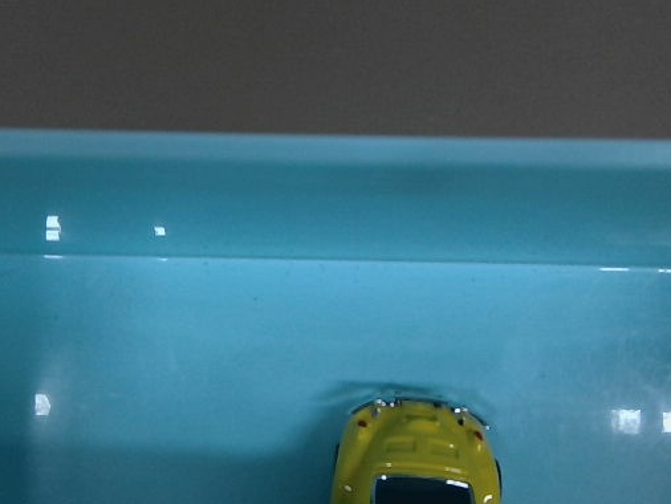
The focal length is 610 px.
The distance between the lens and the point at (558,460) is 18.6 centimetres.
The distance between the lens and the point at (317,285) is 19.3 centimetres.
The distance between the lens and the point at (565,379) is 18.8 centimetres.
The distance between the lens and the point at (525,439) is 18.7 centimetres.
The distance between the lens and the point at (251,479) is 18.8 centimetres.
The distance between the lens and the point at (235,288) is 19.3 centimetres.
